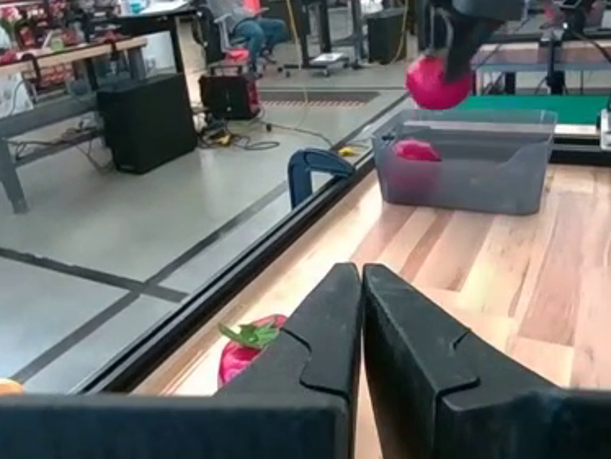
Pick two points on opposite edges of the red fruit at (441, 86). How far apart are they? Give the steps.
Actual size ≈ 6.7 cm
Endpoints: (407, 72), (466, 97)
Size in the image = sqrt((466 - 407)^2 + (97 - 72)^2) = 64 px
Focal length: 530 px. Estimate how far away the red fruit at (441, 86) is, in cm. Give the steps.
Distance = focal length * actual size / size in the image = 530 * 6.7 / 64 = 55.5 cm
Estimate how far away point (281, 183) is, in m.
3.268
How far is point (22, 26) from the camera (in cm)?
347.6
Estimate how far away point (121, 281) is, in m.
2.346
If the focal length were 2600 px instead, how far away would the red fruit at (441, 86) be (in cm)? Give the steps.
Distance = focal length * actual size / size in the image = 2600 * 6.7 / 64 = 272.2 cm
